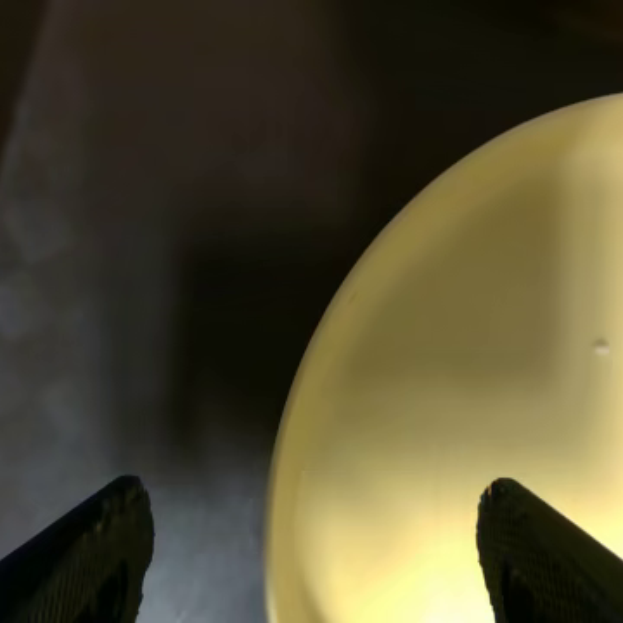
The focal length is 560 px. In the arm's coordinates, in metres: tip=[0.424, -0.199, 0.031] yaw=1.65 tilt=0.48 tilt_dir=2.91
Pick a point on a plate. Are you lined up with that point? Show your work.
Plate: at (587, 336)
Where the gripper would land: (287, 474)
Gap right in the image ~ 0.073 m
Gap up in the image ~ 0.028 m
Image right, in the arm's axes = (cos(yaw), sin(yaw)) = (cos(1.65), sin(1.65)) = (-0.079, 0.997)
Image up, in the arm's axes = (-sin(yaw), cos(yaw)) = (-0.997, -0.079)
Move = gap right * image right + gap up * image up = 0.073 * (-0.079, 0.997) + 0.028 * (-0.997, -0.079) = (-0.034, 0.071) m
New position = tip + move = (0.424, -0.199) + (-0.034, 0.071) = (0.390, -0.128) m
Length of the move = sqrt((-0.034)**2 + 0.071**2) = 0.079 m
Lined up (within 0.02 m)? 0.079 >= 0.02, so no
